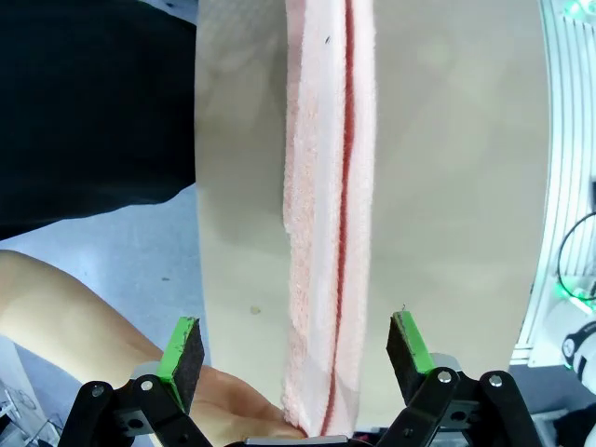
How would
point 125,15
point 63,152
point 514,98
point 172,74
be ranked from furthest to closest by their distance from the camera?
1. point 172,74
2. point 514,98
3. point 125,15
4. point 63,152

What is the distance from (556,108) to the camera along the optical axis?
524 mm

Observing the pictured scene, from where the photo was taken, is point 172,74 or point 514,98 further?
point 172,74

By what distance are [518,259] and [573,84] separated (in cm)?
42.3

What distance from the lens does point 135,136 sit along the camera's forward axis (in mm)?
464

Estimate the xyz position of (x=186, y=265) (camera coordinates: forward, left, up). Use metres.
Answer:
(1.634, 0.557, -0.185)

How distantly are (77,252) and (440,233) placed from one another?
6.677 ft

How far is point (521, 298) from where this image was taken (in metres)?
0.50

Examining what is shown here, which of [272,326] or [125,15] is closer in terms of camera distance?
[125,15]

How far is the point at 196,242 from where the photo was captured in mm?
1590

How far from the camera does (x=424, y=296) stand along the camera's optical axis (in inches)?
20.95

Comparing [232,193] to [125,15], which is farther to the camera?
[232,193]

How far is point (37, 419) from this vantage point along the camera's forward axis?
2525 millimetres

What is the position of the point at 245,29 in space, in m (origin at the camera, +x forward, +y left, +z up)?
(0.490, 0.086, 0.331)

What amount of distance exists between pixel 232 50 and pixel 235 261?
363 millimetres

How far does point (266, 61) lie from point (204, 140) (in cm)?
16.8

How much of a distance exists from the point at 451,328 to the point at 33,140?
68.3 centimetres

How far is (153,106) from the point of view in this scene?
482mm

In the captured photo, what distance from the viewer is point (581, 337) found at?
0.48m

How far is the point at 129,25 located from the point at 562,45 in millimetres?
833

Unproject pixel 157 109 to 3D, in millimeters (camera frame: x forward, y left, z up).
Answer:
(494, 227, 195)

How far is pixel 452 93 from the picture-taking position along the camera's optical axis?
45.2 centimetres

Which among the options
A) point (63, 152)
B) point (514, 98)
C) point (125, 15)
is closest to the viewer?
point (63, 152)
